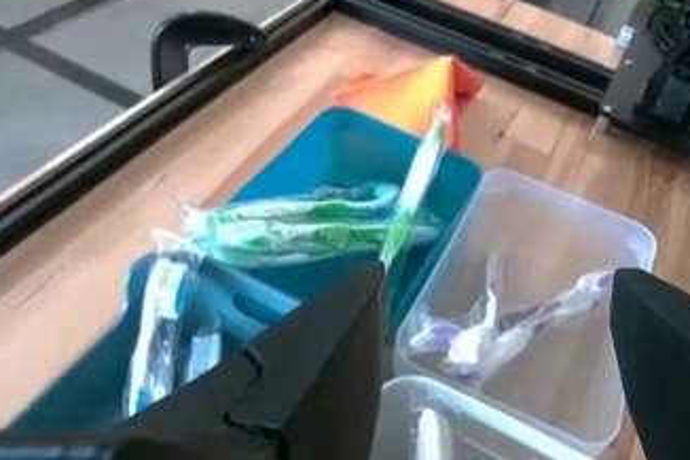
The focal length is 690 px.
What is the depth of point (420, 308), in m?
0.39
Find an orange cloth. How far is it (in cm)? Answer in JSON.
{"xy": [398, 98], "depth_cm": 55.0}
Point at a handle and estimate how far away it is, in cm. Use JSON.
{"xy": [191, 30], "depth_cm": 60.3}
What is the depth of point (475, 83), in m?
0.67
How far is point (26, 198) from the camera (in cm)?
45.1
